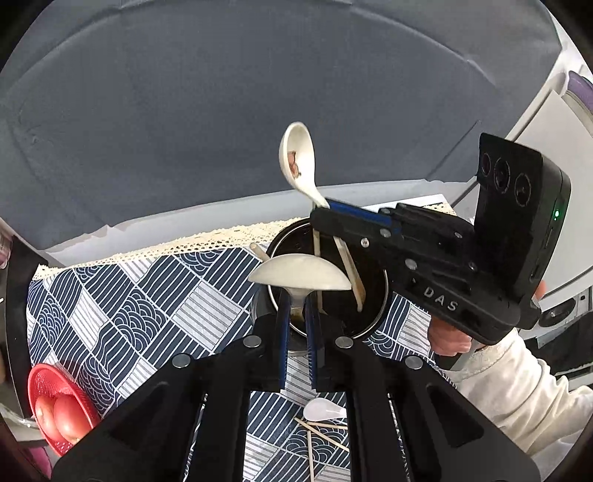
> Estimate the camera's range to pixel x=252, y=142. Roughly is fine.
11 inches.
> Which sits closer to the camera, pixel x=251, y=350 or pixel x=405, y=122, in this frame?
Pixel x=251, y=350.
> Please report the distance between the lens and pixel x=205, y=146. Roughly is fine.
10 inches.
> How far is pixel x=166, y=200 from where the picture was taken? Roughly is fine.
12 inches.
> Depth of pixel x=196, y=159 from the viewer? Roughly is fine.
10 inches.
